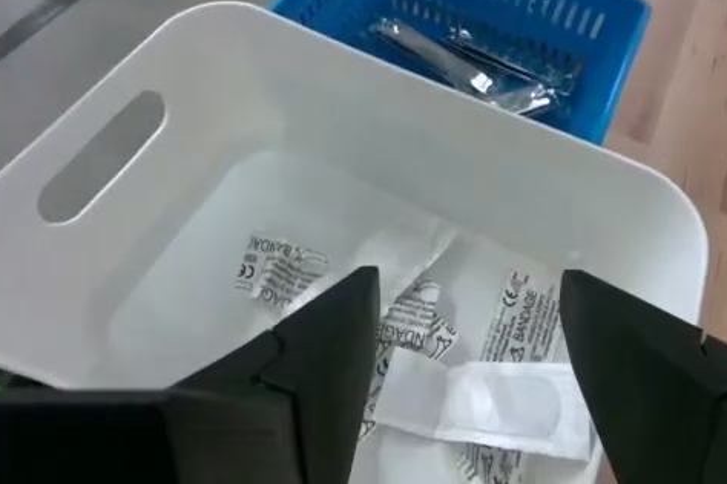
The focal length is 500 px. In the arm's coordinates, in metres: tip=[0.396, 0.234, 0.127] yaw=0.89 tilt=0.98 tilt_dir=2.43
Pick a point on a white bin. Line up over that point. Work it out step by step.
White bin: at (120, 253)
Spot straight below the gripper: (444, 414)
Error right in the image ≈ -0.127 m
Error up in the image ≈ 0.052 m
Image right, in the arm's axes = (cos(yaw), sin(yaw)) = (cos(0.89), sin(0.89)) = (0.629, 0.777)
Image up, in the arm's axes = (-sin(yaw), cos(yaw)) = (-0.777, 0.629)
Move = error right · image right + error up · image up = -0.127 · (0.629, 0.777) + 0.052 · (-0.777, 0.629) = (-0.120, -0.066) m
Target = tip + move = (0.396, 0.234) + (-0.120, -0.066) = (0.276, 0.168) m
Distance to move = √((-0.120)² + (-0.066)²) = 0.137 m
Lined up to begin with (within 0.02 m)? 0.137 ≥ 0.02, so no
